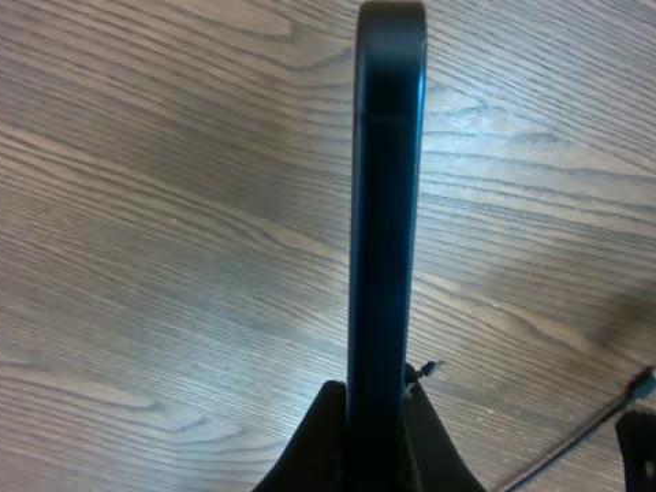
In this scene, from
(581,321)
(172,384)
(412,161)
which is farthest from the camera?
(172,384)

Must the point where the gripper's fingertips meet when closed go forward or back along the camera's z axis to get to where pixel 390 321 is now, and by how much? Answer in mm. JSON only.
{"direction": "back", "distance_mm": 25}

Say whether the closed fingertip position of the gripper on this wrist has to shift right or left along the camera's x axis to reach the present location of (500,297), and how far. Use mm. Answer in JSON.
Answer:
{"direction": "right", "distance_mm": 120}

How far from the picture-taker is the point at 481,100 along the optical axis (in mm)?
281

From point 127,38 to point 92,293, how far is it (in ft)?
0.563

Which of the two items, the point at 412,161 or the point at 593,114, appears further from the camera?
the point at 593,114

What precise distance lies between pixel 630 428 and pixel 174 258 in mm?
321

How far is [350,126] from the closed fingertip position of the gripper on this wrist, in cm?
22.3

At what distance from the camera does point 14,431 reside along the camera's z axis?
0.351m

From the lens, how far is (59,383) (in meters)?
0.340

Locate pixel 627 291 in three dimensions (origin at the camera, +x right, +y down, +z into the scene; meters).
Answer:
(0.218, 0.033, 0.309)

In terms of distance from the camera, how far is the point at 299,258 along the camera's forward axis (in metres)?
0.310

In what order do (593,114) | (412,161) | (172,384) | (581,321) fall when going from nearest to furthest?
(412,161), (593,114), (581,321), (172,384)

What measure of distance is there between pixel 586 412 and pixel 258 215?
29.3 centimetres

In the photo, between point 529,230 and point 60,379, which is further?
point 60,379

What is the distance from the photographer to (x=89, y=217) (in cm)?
30.8

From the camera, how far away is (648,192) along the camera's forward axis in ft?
0.957

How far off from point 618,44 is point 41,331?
1.439ft

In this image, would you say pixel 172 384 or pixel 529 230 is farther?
pixel 172 384

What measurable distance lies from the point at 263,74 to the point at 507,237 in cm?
19.5

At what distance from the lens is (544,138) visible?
0.286 meters

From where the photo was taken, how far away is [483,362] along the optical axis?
326mm

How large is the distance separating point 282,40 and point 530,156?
0.178 m

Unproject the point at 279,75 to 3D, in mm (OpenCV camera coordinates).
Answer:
(-30, -107, 282)

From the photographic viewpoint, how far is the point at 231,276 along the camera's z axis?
0.315 metres

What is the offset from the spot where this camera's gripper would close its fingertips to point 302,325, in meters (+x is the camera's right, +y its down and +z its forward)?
(-0.022, 0.024, 0.227)

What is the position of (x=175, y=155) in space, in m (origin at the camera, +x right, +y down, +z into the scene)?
(-0.099, -0.059, 0.296)
